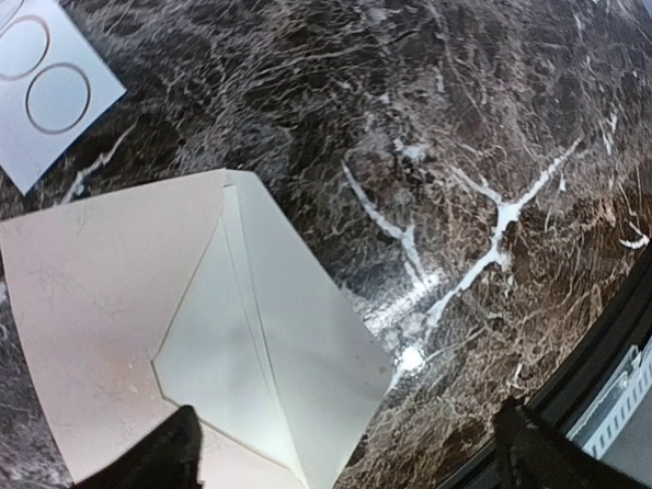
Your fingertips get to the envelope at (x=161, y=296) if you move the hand 3.0 in to the left, 0.1 in up and 2.2 in forward.
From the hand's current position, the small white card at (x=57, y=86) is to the left.
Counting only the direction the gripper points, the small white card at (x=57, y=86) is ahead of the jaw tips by 3.1 in.
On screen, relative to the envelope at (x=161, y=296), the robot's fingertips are lower.
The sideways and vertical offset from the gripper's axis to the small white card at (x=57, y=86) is 5.1 in to the left and 3.7 in up.
